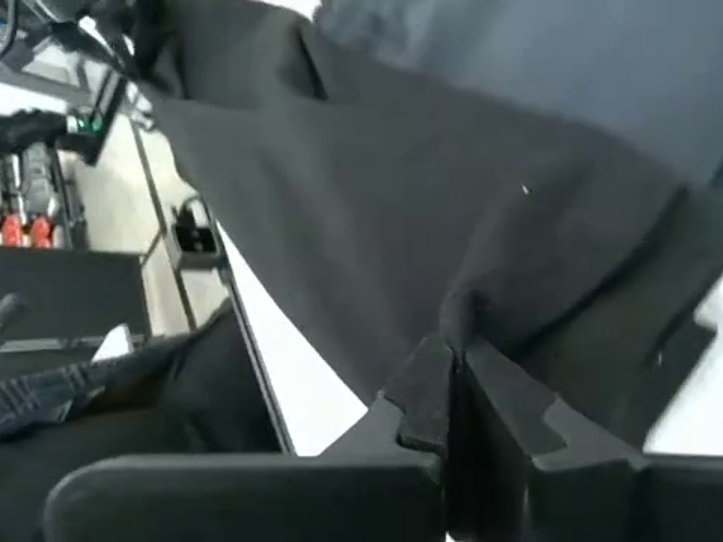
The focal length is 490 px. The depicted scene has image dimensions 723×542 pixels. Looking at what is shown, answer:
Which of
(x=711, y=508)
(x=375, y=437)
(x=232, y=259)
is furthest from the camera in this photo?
(x=232, y=259)

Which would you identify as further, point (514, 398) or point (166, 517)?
point (514, 398)

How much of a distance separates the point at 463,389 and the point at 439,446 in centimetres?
3.0

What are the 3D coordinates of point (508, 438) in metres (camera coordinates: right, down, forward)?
(0.020, 0.023, 0.064)

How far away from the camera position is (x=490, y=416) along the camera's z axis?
7.2 centimetres

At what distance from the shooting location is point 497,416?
69mm

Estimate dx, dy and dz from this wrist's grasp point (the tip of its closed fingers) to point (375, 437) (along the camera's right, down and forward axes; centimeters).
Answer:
(-1.8, 0.2, -4.6)

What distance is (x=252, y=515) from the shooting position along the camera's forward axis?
0.035m

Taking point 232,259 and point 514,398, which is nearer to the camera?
point 514,398

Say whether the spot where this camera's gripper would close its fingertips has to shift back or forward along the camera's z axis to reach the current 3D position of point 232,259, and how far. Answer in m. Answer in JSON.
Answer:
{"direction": "forward", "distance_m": 0.411}

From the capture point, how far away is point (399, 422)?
0.214 feet

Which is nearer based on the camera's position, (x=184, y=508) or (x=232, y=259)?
(x=184, y=508)

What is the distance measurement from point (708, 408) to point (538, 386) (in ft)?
0.622

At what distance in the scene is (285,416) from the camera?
1.436ft

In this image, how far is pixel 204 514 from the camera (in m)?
0.036

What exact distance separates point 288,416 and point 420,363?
1.226 feet

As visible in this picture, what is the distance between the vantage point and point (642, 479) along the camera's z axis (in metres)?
0.034

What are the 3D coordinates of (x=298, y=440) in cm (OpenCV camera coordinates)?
(-5.3, 14.6, 42.2)

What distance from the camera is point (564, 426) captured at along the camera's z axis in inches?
2.47

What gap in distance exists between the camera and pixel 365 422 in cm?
6.6

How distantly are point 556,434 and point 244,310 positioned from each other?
46.1cm

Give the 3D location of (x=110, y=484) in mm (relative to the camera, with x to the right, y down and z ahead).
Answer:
(-18, 15, 36)

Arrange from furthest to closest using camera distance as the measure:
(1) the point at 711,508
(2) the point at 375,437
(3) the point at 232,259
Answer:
(3) the point at 232,259 > (2) the point at 375,437 > (1) the point at 711,508

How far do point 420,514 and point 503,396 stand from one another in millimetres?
42

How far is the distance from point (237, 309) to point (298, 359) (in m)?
0.115

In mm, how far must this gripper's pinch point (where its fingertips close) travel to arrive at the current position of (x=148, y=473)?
80
